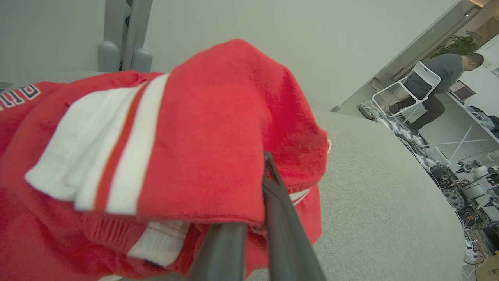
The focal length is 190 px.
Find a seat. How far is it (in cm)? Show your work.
Position in the image: (420, 70)
Edges: (397, 81), (420, 104)
Size in the image = √((420 - 397)² + (104 - 81)²) = 33 px
Physical size ≈ 39.8 cm
Distance = focal length × physical size / size in the image = 190 × 39.8 / 33 = 229.2 cm
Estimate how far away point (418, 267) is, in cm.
29.6
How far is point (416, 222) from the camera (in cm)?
38.1
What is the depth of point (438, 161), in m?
2.14
